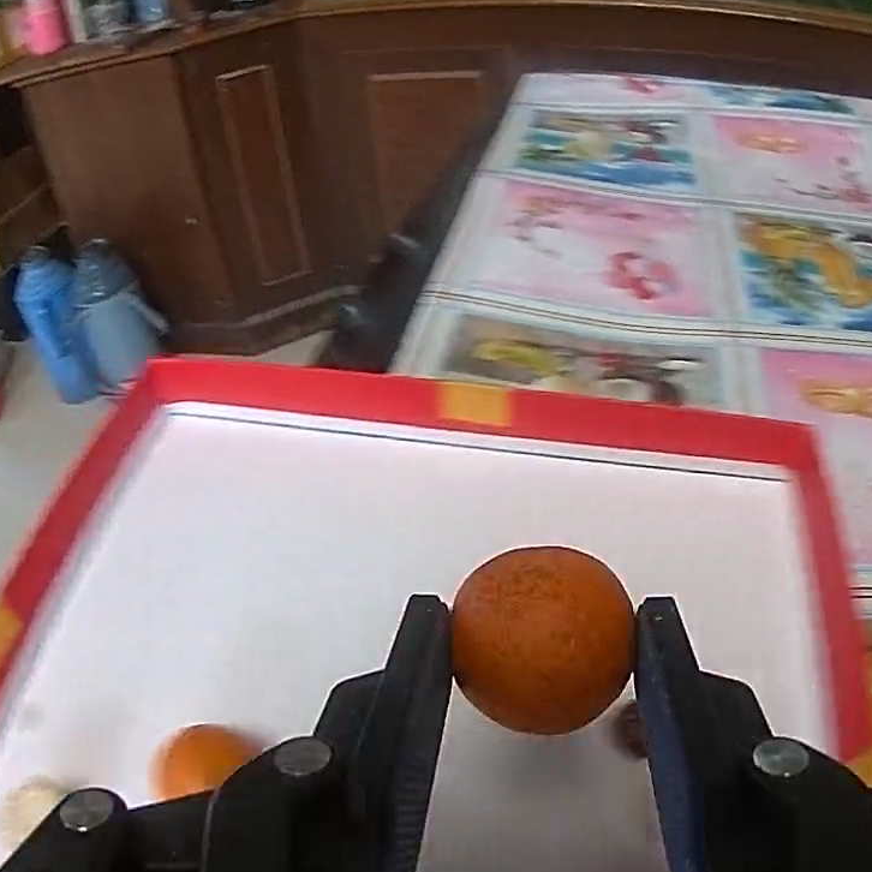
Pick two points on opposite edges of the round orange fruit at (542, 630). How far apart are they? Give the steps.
True size ≈ 3.1 cm
Edges: (542, 547), (542, 734)
Apparent size = 734 − 547 = 187 px
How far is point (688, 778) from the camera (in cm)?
7.5
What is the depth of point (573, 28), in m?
1.148
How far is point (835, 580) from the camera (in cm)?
21.4
